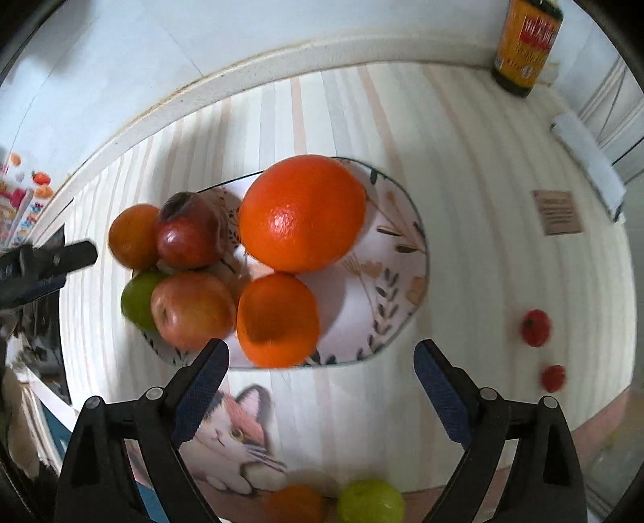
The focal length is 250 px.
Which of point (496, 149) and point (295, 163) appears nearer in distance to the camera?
point (295, 163)

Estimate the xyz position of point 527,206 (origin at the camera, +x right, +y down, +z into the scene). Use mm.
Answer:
(203, -65, 174)

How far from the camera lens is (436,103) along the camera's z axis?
0.677 ft

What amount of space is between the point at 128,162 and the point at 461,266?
0.481m

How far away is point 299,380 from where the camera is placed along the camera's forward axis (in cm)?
19.3

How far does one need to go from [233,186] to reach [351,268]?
125 millimetres

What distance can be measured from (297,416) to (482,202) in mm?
252

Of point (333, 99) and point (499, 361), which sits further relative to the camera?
point (333, 99)

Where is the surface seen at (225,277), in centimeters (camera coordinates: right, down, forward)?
(-8.4, 0.4, 21.1)

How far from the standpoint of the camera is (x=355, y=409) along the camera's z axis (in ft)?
0.593

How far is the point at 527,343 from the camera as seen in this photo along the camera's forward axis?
0.151 meters

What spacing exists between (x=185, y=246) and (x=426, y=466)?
0.900 feet

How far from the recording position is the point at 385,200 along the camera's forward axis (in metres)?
0.180

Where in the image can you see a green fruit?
[370, 501]

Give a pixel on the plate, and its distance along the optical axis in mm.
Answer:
[403,250], 175 mm

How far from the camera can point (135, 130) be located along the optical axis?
262 mm

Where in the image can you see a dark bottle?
(527, 44)

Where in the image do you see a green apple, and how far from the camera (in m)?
(137, 300), 0.169 m

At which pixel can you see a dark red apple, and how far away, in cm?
[189, 233], 16.1 cm

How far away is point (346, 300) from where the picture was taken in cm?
18.7

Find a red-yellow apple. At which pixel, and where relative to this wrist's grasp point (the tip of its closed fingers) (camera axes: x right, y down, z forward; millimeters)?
[193,310], offset (-86, -12, 22)

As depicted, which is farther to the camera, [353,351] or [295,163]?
[353,351]

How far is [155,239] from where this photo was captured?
163 millimetres
